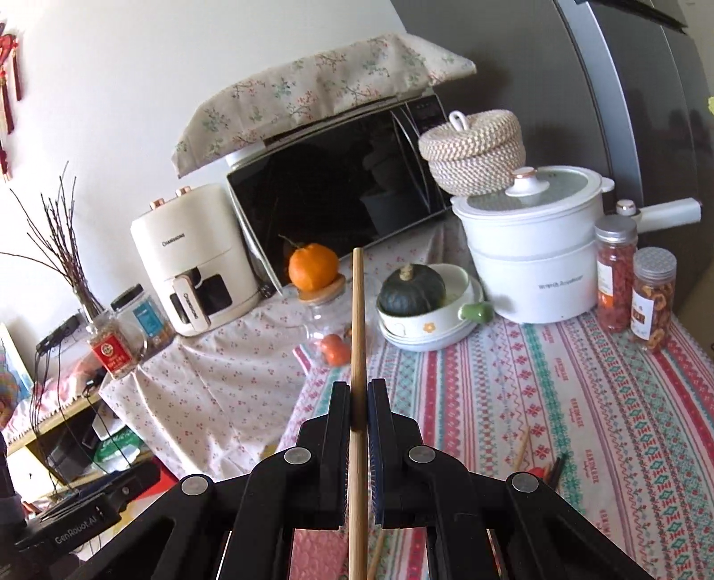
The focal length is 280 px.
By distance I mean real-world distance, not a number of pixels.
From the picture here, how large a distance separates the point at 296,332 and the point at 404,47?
652mm

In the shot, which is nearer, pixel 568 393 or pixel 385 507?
pixel 385 507

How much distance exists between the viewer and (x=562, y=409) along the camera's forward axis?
1.001 ft

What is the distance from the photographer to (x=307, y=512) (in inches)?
2.60

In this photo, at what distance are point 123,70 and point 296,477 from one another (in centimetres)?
112.6

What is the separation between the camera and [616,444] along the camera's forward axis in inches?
9.07

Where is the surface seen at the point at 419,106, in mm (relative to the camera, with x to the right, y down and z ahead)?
(125, -394, 580)

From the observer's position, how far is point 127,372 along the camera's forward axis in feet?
2.033

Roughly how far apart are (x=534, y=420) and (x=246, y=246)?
653 millimetres

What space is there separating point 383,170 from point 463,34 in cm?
45.4

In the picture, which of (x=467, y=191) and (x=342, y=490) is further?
(x=467, y=191)

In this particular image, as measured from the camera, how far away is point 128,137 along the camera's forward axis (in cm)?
68.3

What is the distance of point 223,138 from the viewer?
46.9 cm

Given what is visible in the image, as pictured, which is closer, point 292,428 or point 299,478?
point 299,478

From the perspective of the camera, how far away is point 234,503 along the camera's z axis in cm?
6.8

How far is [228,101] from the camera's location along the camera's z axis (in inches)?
18.40

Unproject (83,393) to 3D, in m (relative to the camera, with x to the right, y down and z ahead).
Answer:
(-0.721, 0.247, 0.609)
